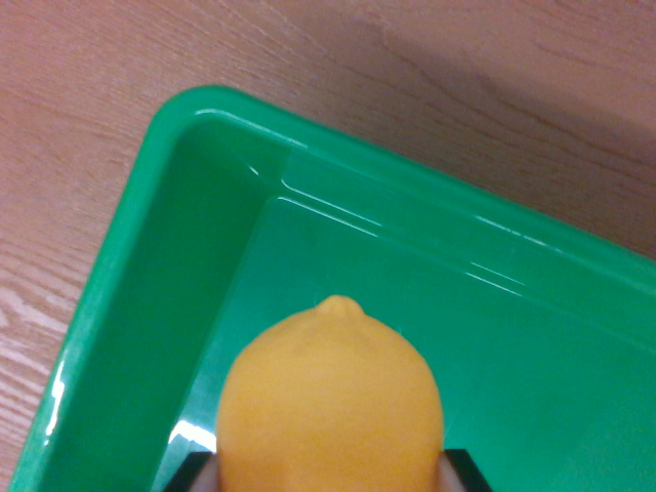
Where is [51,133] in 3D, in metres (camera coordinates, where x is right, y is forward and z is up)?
(-0.163, 0.366, 0.069)

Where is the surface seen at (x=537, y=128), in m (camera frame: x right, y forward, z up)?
(0.113, 0.347, 0.068)

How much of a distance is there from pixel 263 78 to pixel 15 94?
0.14 m

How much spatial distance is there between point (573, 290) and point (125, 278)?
19.8cm

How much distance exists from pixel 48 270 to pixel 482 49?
0.28 m

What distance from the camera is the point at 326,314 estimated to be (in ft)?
0.47

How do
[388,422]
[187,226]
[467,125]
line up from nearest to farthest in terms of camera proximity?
[388,422] < [187,226] < [467,125]

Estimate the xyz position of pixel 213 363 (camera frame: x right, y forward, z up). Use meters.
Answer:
(-0.069, 0.362, -0.064)

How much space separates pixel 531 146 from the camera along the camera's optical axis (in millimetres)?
348

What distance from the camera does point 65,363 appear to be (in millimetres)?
240

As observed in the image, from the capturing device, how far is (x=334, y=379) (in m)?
0.13

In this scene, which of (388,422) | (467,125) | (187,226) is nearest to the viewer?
(388,422)

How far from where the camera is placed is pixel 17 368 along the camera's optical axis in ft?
1.26

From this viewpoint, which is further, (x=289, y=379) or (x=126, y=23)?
(x=126, y=23)

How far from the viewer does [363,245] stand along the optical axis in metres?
0.35

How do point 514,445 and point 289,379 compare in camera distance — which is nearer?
point 289,379

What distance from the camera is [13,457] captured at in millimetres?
388

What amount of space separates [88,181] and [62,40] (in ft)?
0.27

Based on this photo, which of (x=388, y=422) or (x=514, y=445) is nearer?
(x=388, y=422)

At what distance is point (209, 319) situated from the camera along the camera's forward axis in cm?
35.2

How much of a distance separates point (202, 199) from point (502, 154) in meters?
0.17

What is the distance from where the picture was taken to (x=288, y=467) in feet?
0.40

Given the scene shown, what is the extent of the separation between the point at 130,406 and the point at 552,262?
202 mm
